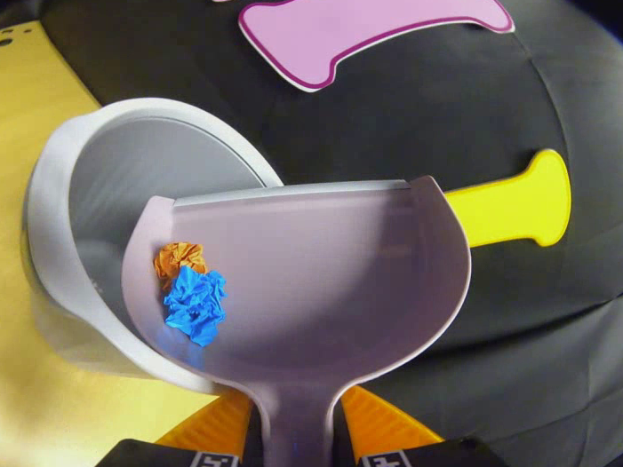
**Question:** Distance of the pale dustpan seen at (326, 286) from camera < 40 centimetres? Return a boolean.
**Answer:** true

**Question:** Which object has the greater depth, the orange paper wad seen at (176, 257) or pixel (510, 357)? Reply in plain English.
**Answer:** Of the orange paper wad seen at (176, 257) and pixel (510, 357), the more distant from the viewpoint is pixel (510, 357).

**Question:** Distance, the blue paper wad seen at (195, 304) to the orange paper wad seen at (176, 257)? Reply in plain English.
**Answer:** The 3D distance between the blue paper wad seen at (195, 304) and the orange paper wad seen at (176, 257) comes to 3.6 centimetres.

**Question:** Looking at this photo, what's the depth of the blue paper wad seen at (195, 304)? Reply in plain English.
**Answer:** The camera depth at the blue paper wad seen at (195, 304) is 15.0 centimetres.

**Question:** Please identify which of pixel (284, 121) and pixel (257, 192) is nearest the camera. Reply in plain English.
**Answer:** Of pixel (284, 121) and pixel (257, 192), the lower depth value goes to pixel (257, 192).

